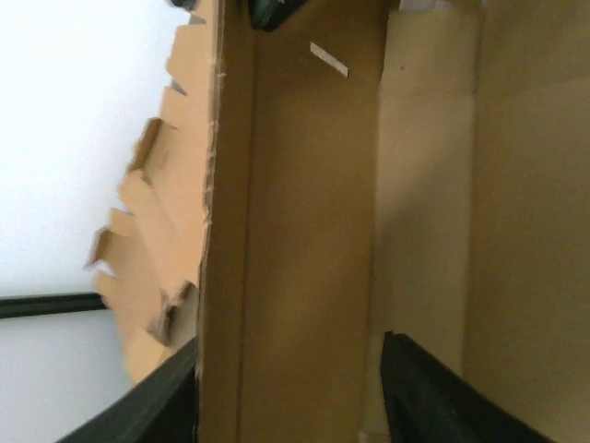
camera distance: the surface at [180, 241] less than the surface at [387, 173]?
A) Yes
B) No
B
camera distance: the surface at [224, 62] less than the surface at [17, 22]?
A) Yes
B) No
A
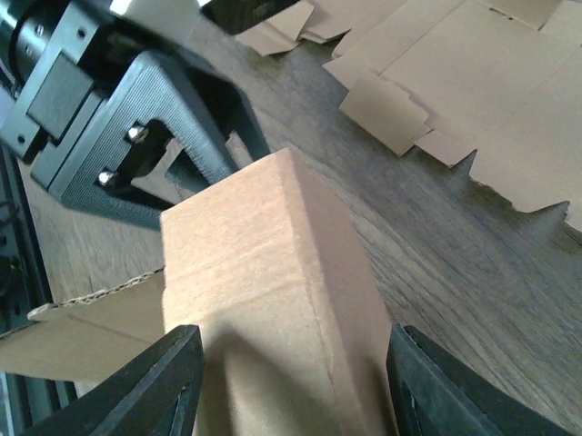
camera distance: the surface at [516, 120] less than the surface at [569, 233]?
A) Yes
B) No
B
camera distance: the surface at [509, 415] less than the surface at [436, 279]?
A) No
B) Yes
B
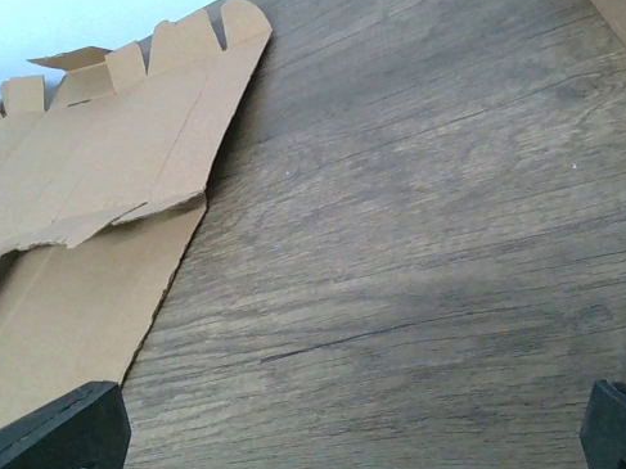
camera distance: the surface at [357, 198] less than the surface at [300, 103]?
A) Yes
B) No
A
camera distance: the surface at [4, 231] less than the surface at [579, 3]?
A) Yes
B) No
B
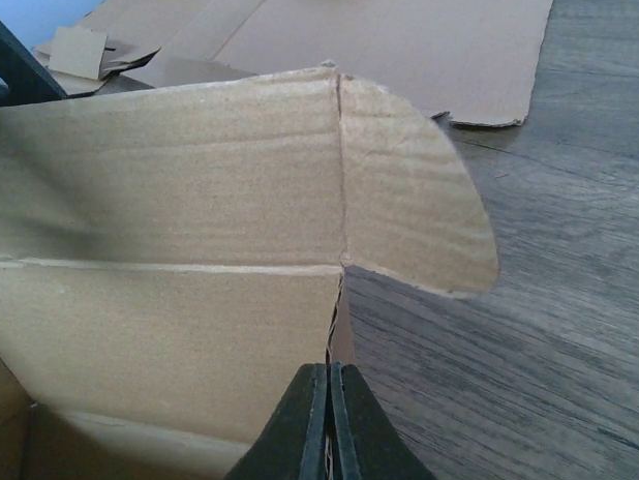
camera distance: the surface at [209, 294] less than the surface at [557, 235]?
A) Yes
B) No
A
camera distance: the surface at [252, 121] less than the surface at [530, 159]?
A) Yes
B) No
A
